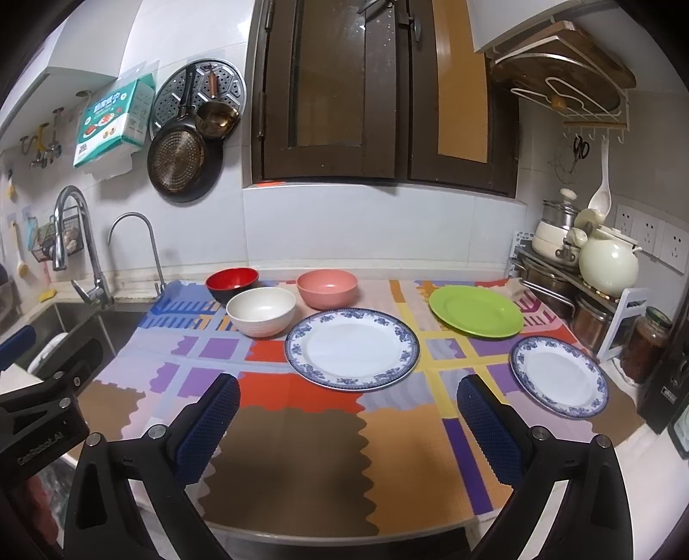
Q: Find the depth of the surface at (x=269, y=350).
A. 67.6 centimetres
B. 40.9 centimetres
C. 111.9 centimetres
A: B
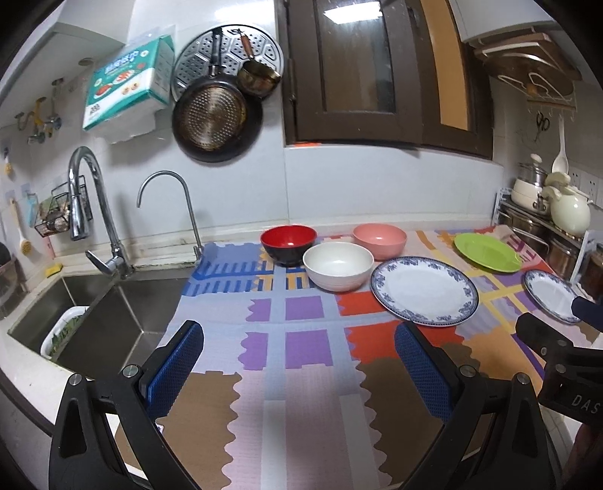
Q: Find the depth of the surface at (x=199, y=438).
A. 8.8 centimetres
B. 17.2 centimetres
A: B
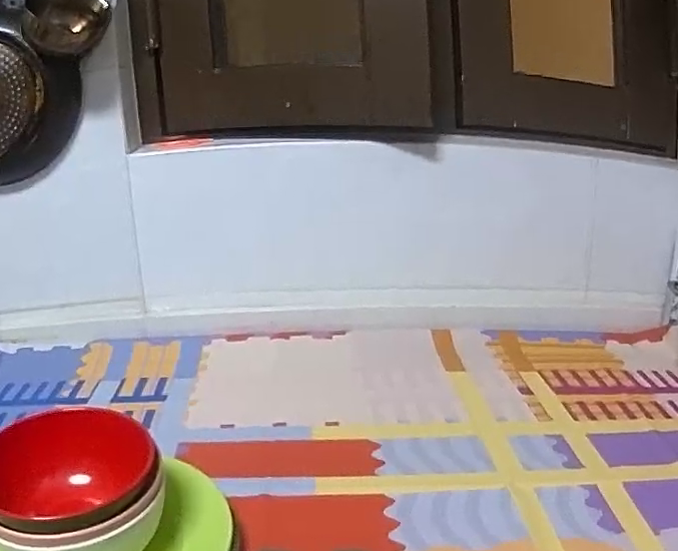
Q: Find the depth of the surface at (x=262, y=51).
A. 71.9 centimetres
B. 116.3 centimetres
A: A
